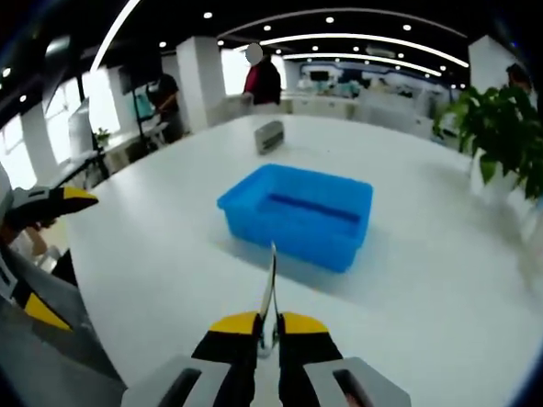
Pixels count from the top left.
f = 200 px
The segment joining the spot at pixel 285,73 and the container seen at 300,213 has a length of 607.4 centimeters.
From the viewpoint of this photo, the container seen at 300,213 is 27.9 centimeters away.
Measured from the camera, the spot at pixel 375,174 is 38.4 centimeters away.
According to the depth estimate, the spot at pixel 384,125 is 127.8 centimeters from the camera.
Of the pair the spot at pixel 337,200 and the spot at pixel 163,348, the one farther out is the spot at pixel 337,200.
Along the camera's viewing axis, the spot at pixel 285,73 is 490.5 centimeters out.
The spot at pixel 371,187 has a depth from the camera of 23.3 centimeters.
